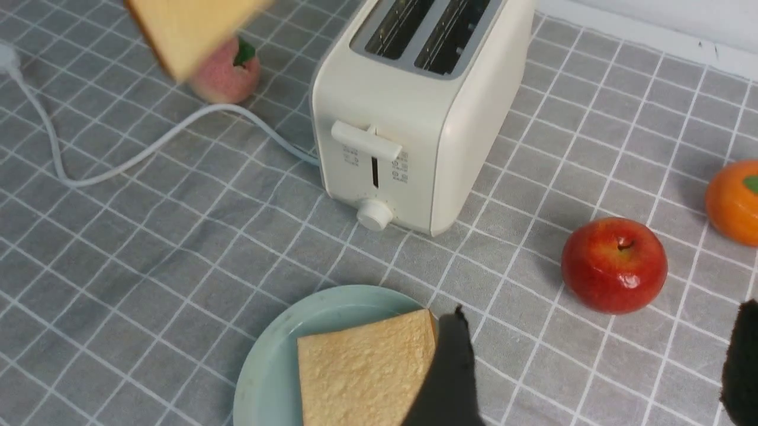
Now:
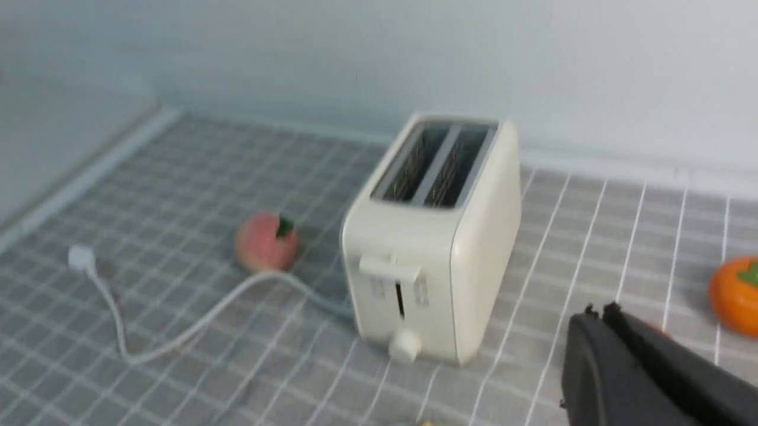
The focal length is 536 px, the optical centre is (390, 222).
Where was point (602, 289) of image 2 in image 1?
[593, 170]
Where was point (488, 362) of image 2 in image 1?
[461, 232]
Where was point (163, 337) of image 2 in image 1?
[106, 160]
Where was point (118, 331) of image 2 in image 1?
[53, 149]
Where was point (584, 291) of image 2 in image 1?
[573, 170]
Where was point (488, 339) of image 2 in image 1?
[465, 211]
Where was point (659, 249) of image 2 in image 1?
[663, 131]
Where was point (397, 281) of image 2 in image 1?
[373, 156]
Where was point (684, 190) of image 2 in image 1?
[705, 66]
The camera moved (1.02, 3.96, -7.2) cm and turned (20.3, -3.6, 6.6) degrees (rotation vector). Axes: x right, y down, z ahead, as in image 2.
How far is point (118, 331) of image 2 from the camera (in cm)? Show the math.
Same point in image 1: (53, 149)
Lens distortion: small
Without the rotation = (53, 149) rotated by (-20.3, 3.6, -6.6) degrees = (95, 378)
Shift in y = 378 - 331 = 47 px
Pixels from centre = 378 - 222 = 156 px
Depth = (focal length × move down - pixels from centre × move ahead) / shift = (536 × 3.96 - 156 × (-7.2)) / 47 = (2122.56 - (-1123.2)) / 47 = 3245.76 / 47 = 69.1 cm
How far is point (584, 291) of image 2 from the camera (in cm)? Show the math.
Same point in image 1: (573, 170)
Lens distortion: small
Without the rotation = (573, 170) rotated by (-20.3, 3.6, -6.6) degrees = (620, 340)
Shift in y = 340 - 291 = 49 px
Pixels from centre = 340 - 222 = 118 px
Depth = (focal length × move down - pixels from centre × move ahead) / shift = (536 × 3.96 - 118 × (-7.2)) / 49 = (2122.56 - (-849.6)) / 49 = 2972.16 / 49 = 60.7 cm
